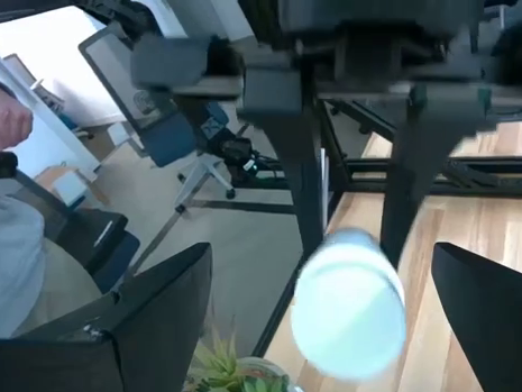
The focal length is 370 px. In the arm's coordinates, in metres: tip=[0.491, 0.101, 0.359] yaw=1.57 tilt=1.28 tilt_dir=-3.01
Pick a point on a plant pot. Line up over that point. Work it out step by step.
Plant pot: pixel (255, 365)
Spot straight below the gripper: (339, 274)
Error right in the picture ≈ -0.158 m
Error up in the picture ≈ 0.104 m (as if seen from straight overhead; perspective puts the point's pixel below the landing spot)
Picture right, in the arm's axes = (cos(yaw), sin(yaw)) = (cos(1.57), sin(1.57)) = (0.001, 1.000)
Picture up, in the arm's axes = (-sin(yaw), cos(yaw)) = (-1.000, 0.001)
Move = error right × picture right + error up × picture up = -0.158 × (0.001, 1.000) + 0.104 × (-1.000, 0.001) = (-0.104, -0.158) m
Target = tip + move = (0.491, 0.101) + (-0.104, -0.158) = (0.387, -0.057) m
Distance to move = √((-0.104)² + (-0.158)²) = 0.189 m
Lined up before the move (within 0.02 m)? 0.189 ≥ 0.02, so no
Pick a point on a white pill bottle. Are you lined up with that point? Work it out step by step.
White pill bottle: pixel (349, 301)
Spot straight below the gripper: (339, 274)
Error right in the picture ≈ 0.001 m
Error up in the picture ≈ -0.005 m
Picture right, in the arm's axes = (cos(yaw), sin(yaw)) = (cos(1.57), sin(1.57)) = (0.001, 1.000)
Picture up, in the arm's axes = (-sin(yaw), cos(yaw)) = (-1.000, 0.001)
Move = error right × picture right + error up × picture up = 0.001 × (0.001, 1.000) + (-0.005) × (-1.000, 0.001) = (0.005, 0.001) m
Target = tip + move = (0.491, 0.101) + (0.005, 0.001) = (0.496, 0.102) m
Distance to move = √(0.005² + 0.001²) = 0.005 m
Lined up (within 0.02 m)? 0.005 < 0.02, so yes
